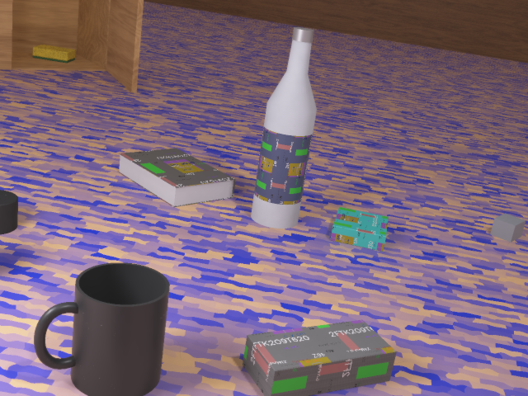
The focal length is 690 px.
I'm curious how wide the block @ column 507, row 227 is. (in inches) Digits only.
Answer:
2.0
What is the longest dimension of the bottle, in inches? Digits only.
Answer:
12.0
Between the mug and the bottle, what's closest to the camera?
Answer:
mug
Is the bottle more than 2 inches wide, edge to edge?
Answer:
Yep
